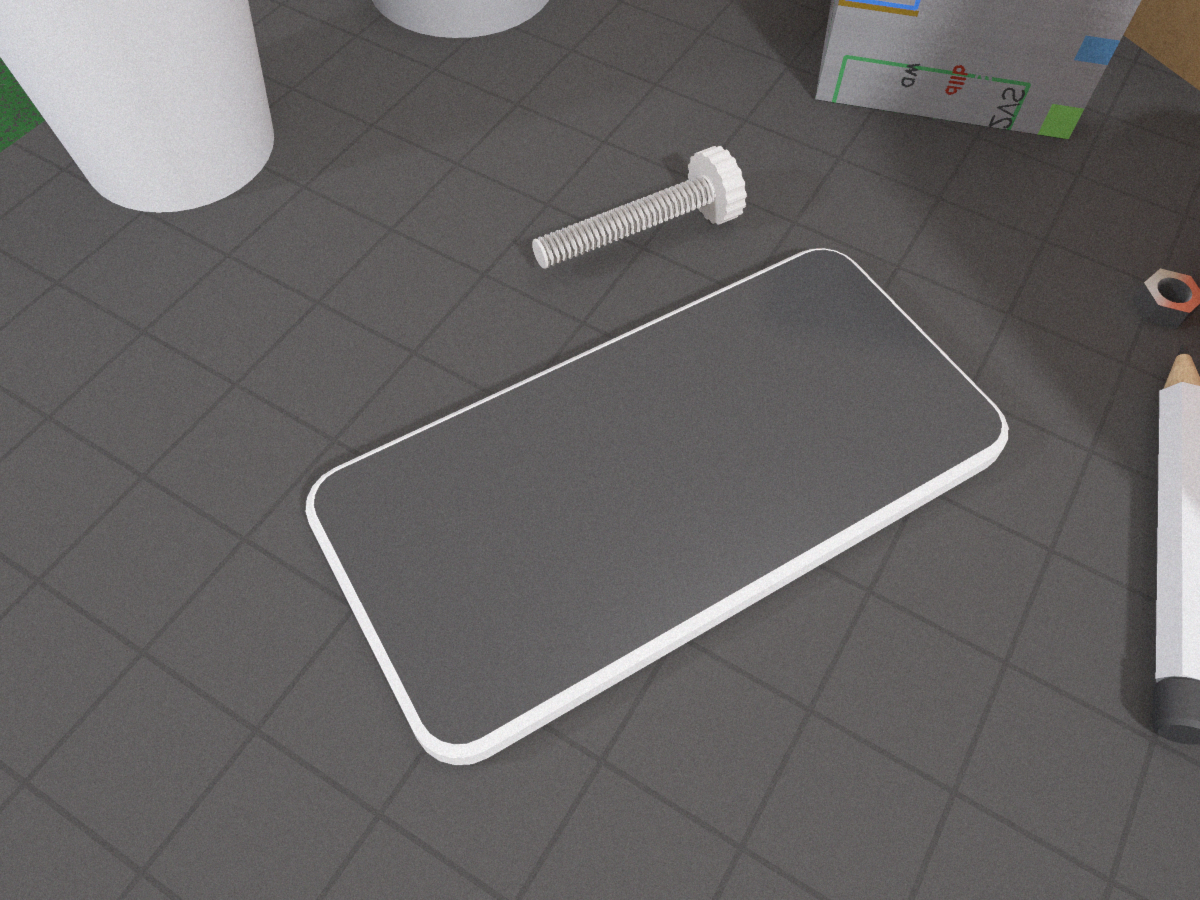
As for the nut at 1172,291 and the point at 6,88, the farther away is the point at 6,88.
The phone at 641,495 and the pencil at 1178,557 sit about 11.1 cm from each other.
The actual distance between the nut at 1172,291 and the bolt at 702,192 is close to 12.2 cm.
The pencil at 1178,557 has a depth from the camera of 20.3 cm.
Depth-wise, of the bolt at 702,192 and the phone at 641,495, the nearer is the phone.
